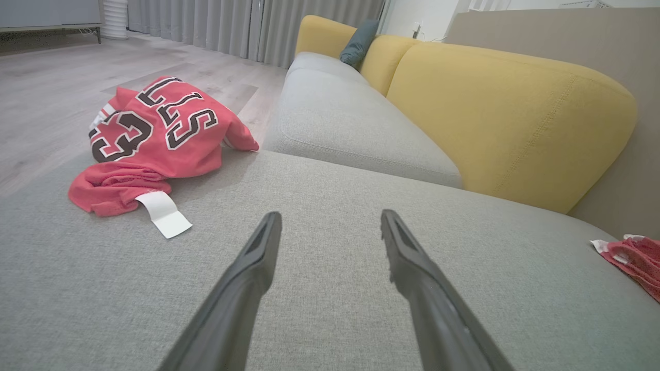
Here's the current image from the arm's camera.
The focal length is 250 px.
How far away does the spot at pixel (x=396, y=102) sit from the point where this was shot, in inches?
55.2 inches.

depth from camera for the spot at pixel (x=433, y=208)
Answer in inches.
15.2 inches.

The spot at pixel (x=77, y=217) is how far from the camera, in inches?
8.8 inches.

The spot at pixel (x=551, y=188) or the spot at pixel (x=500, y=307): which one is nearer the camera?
The spot at pixel (x=500, y=307).

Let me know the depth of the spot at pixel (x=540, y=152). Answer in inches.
23.7 inches.

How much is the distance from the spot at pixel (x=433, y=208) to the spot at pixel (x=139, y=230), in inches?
14.6 inches.

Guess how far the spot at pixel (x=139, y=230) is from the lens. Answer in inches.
8.9 inches.

